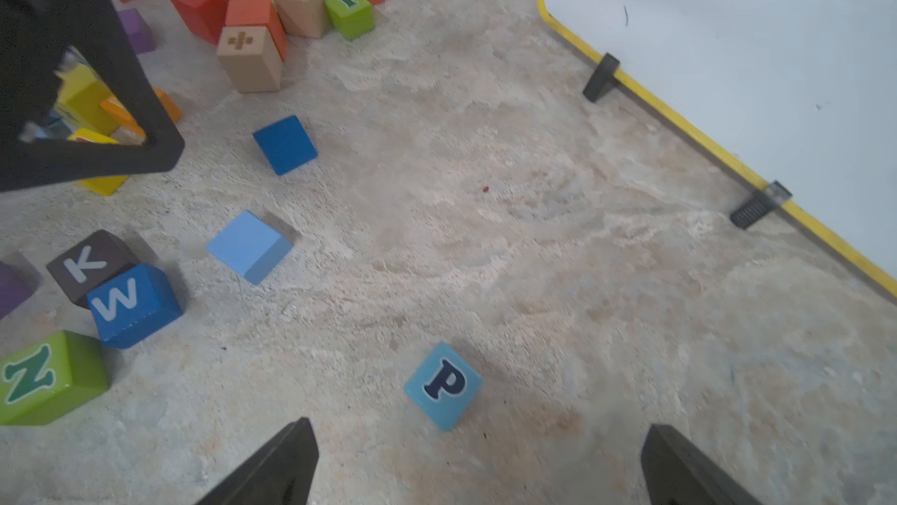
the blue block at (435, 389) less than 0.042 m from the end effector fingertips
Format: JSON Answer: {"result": false}
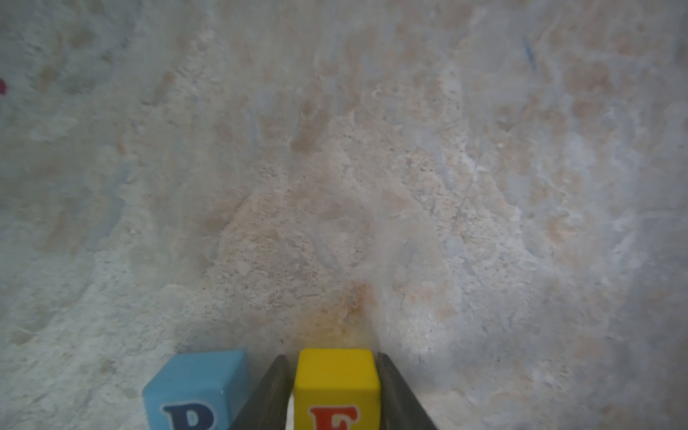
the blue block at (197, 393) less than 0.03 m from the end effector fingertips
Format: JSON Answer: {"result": false}
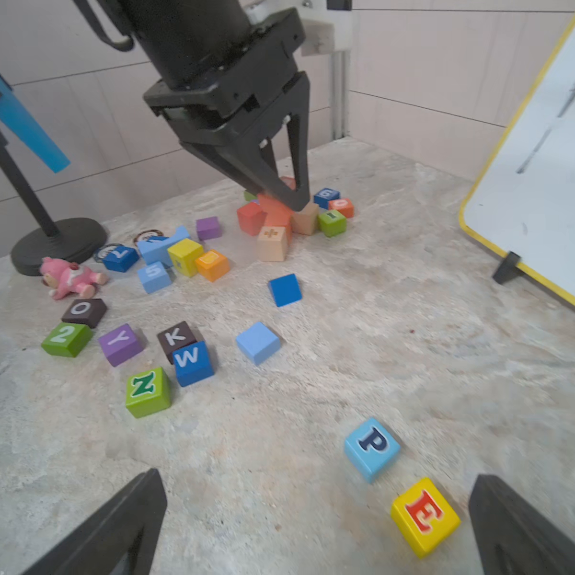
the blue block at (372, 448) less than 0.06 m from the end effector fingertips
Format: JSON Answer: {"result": false}
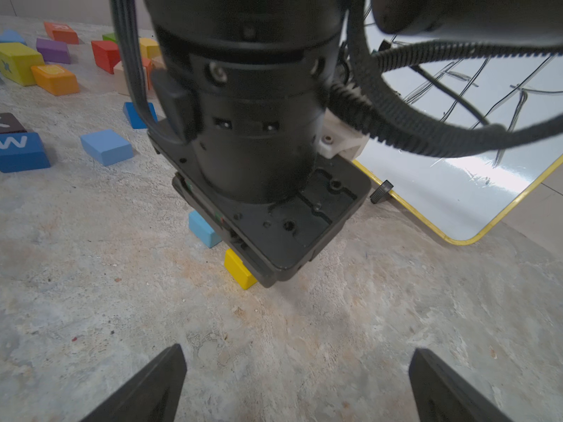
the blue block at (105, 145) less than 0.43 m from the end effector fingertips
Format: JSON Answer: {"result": true}
